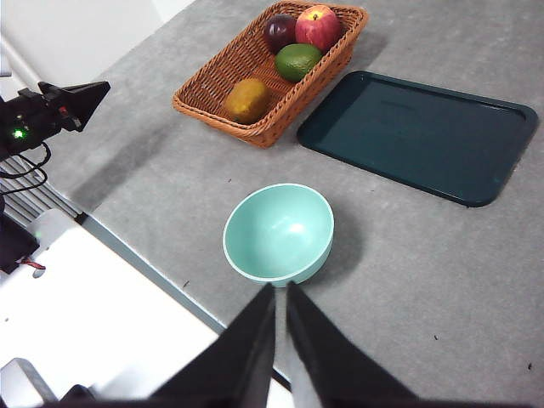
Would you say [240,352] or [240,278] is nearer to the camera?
[240,352]

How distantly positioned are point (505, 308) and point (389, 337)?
0.344ft

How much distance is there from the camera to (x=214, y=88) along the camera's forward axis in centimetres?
61.7

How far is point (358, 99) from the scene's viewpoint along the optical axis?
556 mm

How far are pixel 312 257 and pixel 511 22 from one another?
1.570ft

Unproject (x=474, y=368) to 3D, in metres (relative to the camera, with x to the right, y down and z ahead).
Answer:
(0.165, 0.140, 0.324)

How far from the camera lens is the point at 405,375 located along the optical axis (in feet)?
1.098

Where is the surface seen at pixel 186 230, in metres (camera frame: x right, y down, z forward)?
(-0.120, 0.037, 0.500)

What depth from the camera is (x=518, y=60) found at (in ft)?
1.712

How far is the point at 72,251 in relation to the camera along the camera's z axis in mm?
528

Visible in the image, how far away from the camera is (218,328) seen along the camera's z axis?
41.3cm

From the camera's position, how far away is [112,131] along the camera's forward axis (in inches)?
26.76

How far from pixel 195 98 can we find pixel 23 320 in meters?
0.382

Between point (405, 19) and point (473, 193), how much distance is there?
37.7 centimetres

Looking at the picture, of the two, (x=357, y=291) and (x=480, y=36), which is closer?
(x=357, y=291)

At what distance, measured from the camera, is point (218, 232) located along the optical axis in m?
0.484

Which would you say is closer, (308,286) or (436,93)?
(308,286)
